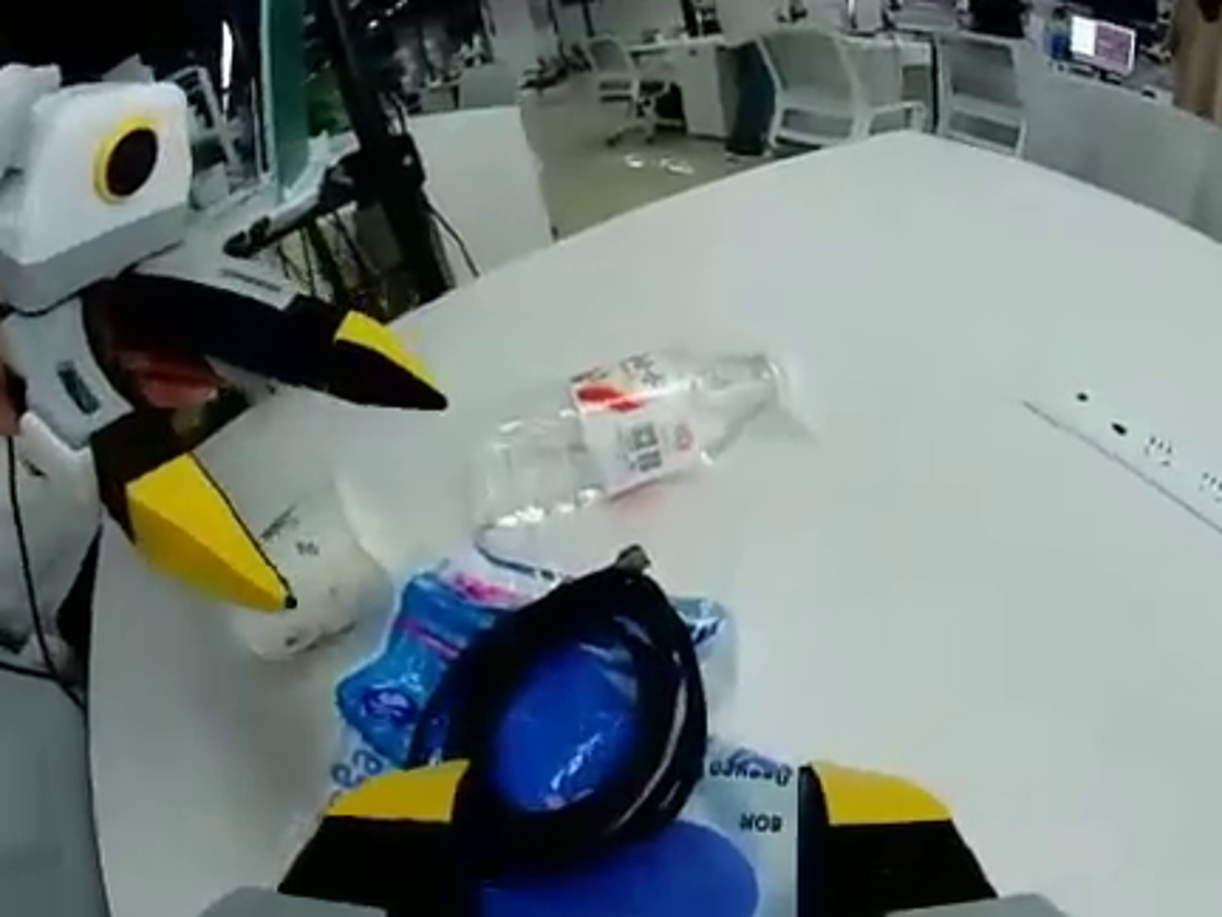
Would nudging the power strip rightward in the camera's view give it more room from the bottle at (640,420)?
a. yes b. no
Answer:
a
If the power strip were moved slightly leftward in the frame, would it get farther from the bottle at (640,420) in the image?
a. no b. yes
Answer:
a
